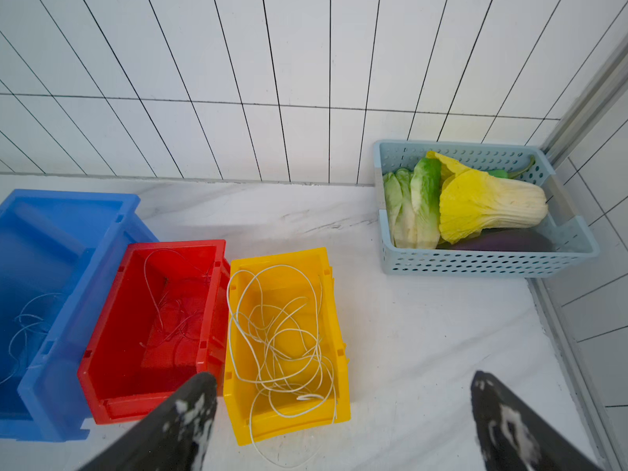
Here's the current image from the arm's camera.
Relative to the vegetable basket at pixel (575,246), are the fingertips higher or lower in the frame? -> Lower.
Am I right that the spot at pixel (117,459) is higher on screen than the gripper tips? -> No.
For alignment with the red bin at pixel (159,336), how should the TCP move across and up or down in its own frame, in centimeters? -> Left 24.6 cm, down 17.9 cm.
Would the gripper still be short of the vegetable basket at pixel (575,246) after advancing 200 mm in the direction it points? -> Yes.
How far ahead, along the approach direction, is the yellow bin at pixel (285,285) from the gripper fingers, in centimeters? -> 25.3 cm.
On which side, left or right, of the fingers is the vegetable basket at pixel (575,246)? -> Right.
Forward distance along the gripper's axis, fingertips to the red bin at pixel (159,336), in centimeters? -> 19.2 cm.
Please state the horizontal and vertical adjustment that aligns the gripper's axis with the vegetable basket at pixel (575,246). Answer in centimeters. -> Right 33.1 cm, down 9.3 cm.
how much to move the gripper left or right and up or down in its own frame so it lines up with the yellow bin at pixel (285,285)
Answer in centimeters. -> Left 8.9 cm, down 14.5 cm.
